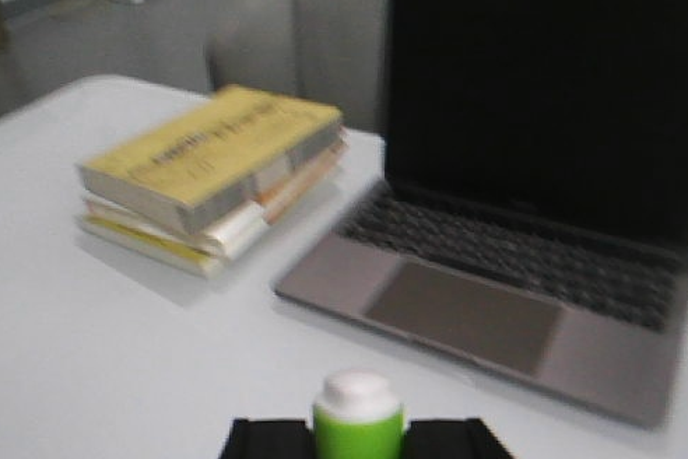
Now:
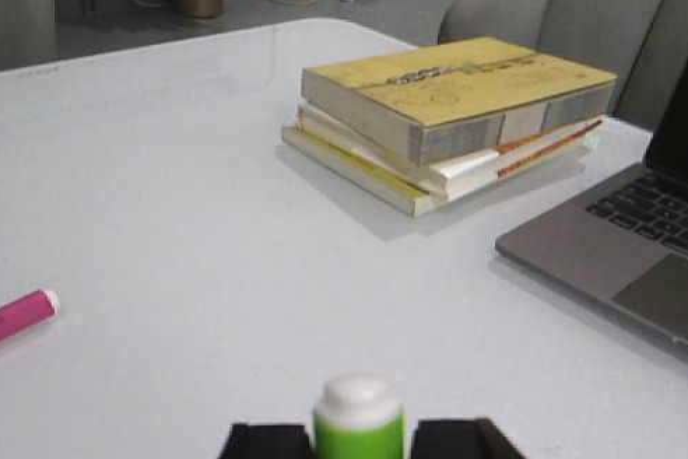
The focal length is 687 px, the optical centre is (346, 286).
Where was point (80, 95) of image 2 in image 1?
out of view
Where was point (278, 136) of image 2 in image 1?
[77, 226]
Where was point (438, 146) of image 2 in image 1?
[205, 214]
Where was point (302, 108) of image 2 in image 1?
[88, 199]
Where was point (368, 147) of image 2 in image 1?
[152, 227]
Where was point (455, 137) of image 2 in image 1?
[217, 203]
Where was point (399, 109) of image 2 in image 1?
[164, 193]
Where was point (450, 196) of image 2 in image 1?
[230, 255]
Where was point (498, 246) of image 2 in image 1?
[276, 290]
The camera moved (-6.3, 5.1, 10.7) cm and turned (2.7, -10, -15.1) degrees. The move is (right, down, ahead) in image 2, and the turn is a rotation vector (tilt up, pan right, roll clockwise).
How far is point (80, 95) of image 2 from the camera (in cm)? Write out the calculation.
Same point in image 1: out of view, so can't triangulate
Depth ≈ 61.1 cm
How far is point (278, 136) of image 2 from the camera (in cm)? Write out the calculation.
Same point in image 1: (77, 226)
Lens distortion: small
Corrected for the turn = (77, 226) rotated by (-2.7, 10, 15.1) degrees = (226, 211)
Disparity in y = 211 − 136 = 75 px
Pixels from centre = 211 − 286 = -75 px
Depth = (focal length × move down − pixels from centre × move ahead) ÷ disparity = (687 × 5.1 − (-75) × 10.7) ÷ 75 = (3503.7 − (-802.5)) ÷ 75 = 4306.2 ÷ 75 = 57.4 cm
